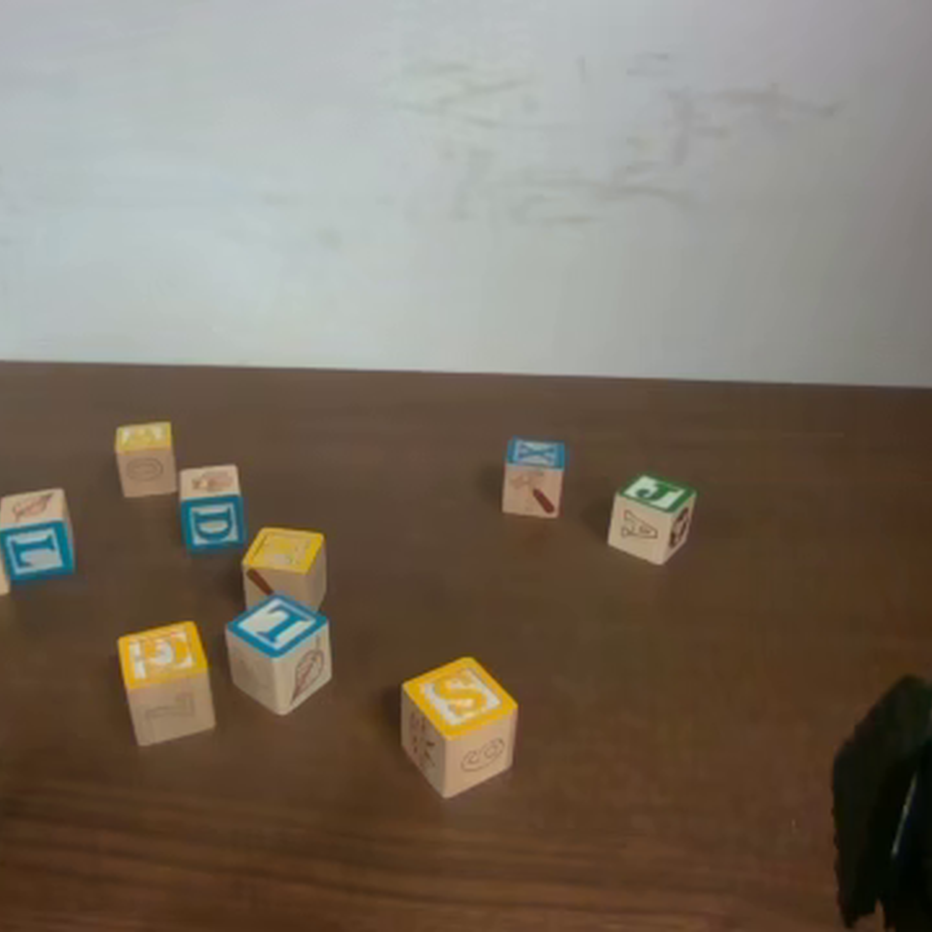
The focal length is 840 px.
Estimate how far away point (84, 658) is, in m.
0.37
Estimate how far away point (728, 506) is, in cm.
47.4
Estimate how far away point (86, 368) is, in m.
0.65
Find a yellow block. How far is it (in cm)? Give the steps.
Position in the image: (462, 697)
Opposite edges: (426, 713), (495, 682)
Apparent size = sqrt((495 - 426)**2 + (713 - 682)**2) = 76 px
Real size ~ 2.8 cm
Distance = focal length * real size / apparent size = 840 * 2.8 / 76 = 30.9 cm
